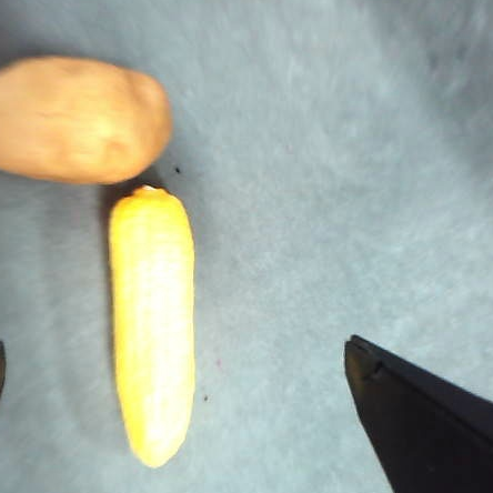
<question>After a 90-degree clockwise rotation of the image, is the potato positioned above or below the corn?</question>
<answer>Above.</answer>
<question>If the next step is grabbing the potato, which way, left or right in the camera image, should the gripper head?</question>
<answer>Left.</answer>
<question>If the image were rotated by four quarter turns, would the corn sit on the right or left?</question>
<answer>Left.</answer>
